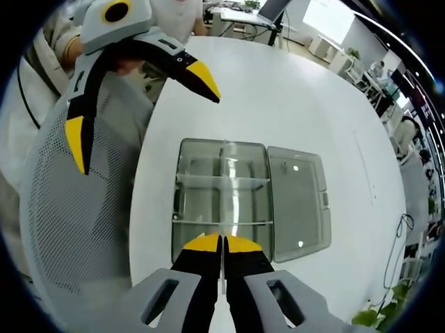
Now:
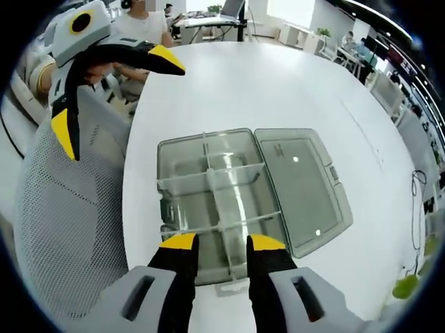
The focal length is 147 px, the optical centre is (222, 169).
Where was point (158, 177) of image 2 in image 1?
[178, 171]
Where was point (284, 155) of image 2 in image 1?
[287, 173]
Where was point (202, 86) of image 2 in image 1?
[228, 87]
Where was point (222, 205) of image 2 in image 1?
[225, 204]
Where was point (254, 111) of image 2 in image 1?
[270, 124]
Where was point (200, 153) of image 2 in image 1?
[216, 154]
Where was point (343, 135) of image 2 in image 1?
[344, 165]
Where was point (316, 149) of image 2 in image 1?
[316, 174]
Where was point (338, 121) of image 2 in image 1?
[344, 150]
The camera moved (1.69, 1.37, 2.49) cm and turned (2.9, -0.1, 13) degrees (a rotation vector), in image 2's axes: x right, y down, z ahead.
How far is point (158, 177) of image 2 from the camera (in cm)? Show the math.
In image 1: (178, 171)
Lens distortion: too large to triangulate
Estimated depth ≈ 14.5 cm
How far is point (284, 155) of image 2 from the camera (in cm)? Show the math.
In image 1: (287, 173)
Lens distortion: small
Without the rotation = (287, 173) rotated by (-2.9, 0.1, -13) degrees = (287, 166)
Shift in y = 166 - 155 = 11 px
Pixels from centre = 166 - 169 = -3 px
Depth = (focal length * move down - pixels from centre * move ahead) / shift = (147 * 1.37 - (-3) * 2.49) / 11 = (201.39 - (-7.47)) / 11 = 208.86 / 11 = 19.0 cm
